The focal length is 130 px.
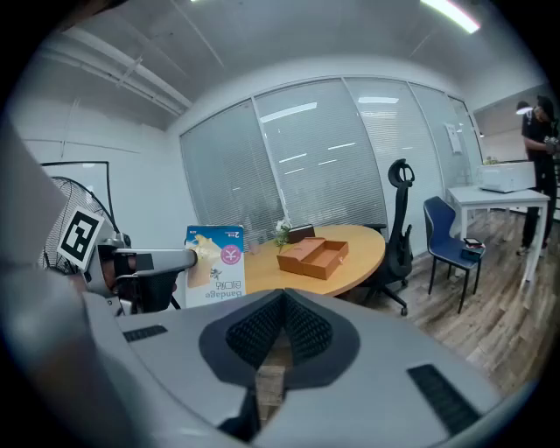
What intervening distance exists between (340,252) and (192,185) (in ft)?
5.842

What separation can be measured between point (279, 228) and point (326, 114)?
52.07 inches

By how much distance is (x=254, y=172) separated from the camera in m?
1.355

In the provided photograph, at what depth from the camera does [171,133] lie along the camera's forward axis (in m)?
1.293

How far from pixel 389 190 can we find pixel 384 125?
0.758 m

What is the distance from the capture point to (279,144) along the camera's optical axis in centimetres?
126.3

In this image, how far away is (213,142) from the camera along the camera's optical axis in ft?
4.389

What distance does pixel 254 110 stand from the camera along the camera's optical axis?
1.220m

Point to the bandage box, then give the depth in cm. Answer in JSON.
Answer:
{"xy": [216, 264], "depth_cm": 17.8}

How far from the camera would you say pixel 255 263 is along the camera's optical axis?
0.810 metres

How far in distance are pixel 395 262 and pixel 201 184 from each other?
2034mm

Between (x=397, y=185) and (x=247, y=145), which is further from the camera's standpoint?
(x=247, y=145)

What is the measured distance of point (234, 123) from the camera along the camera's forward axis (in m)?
1.272

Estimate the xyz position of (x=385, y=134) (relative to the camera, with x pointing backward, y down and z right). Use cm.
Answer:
(-107.1, -100.9, 115.1)

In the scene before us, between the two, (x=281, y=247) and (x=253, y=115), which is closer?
(x=281, y=247)

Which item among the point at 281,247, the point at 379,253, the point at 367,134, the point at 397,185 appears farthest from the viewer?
the point at 367,134

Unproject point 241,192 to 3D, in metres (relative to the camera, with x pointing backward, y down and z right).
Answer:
(-1.408, -0.364, -0.444)

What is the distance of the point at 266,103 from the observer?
46.65 inches
